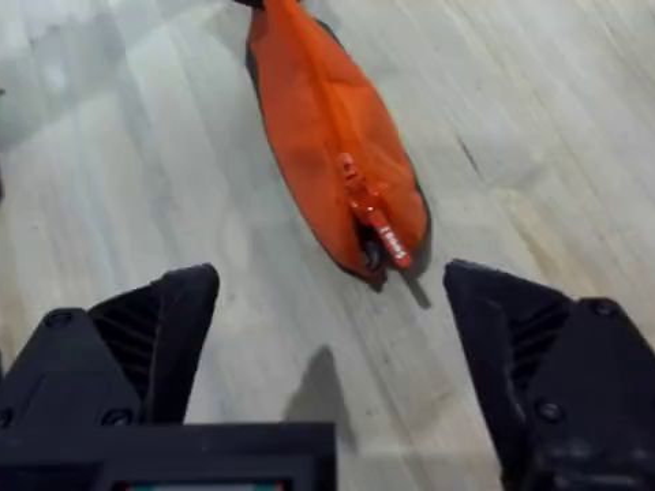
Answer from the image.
range delta point (x=64, y=113) minus point (x=332, y=393) (cm)	11.8
sensor-to-point (x=220, y=128) distance (cm)	43.1
point (x=446, y=47) / point (x=64, y=113) distance (cm)	35.3
point (x=253, y=400) camera range (cm)	36.0
